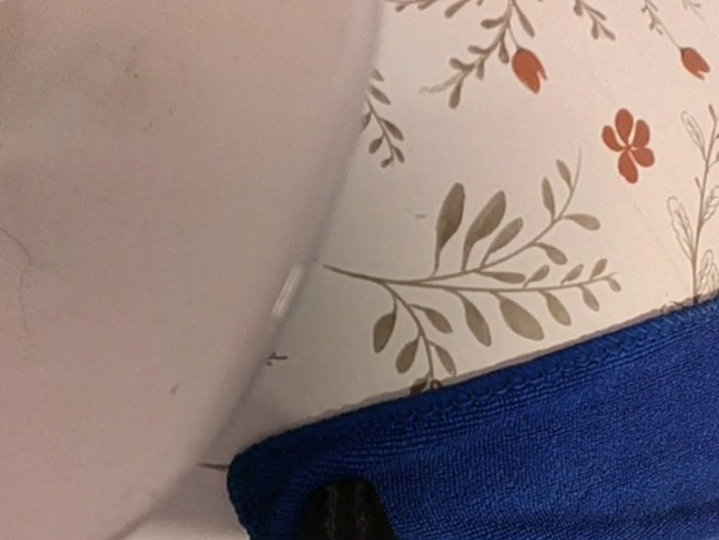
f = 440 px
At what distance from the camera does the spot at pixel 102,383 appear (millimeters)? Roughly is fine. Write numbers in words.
Ninety-one millimetres.
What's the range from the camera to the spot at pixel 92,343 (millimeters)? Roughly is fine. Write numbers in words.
Eighty-nine millimetres.
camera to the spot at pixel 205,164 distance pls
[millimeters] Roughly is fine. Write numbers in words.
Eighty-four millimetres.
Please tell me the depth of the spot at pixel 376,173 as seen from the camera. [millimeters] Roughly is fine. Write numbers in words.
Eighty-eight millimetres.
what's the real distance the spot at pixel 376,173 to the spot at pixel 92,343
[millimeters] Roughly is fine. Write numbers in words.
Seventy-six millimetres.
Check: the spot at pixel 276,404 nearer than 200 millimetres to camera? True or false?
True.
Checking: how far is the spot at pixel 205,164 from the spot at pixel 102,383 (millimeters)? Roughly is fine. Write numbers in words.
Fifty-eight millimetres.
